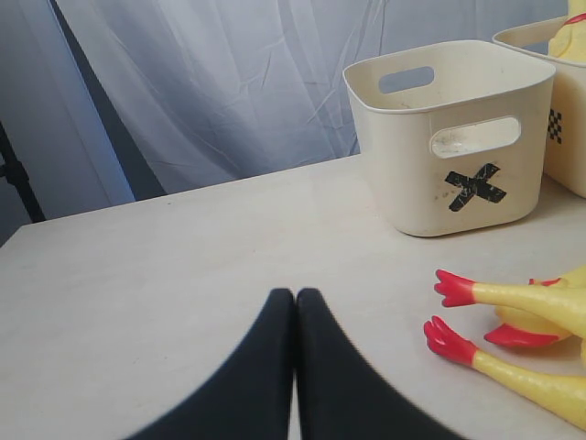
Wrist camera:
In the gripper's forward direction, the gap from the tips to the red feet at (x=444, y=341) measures 16.7cm.
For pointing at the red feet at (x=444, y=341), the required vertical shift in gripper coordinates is down.
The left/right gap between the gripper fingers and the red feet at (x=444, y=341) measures 10.7cm right.
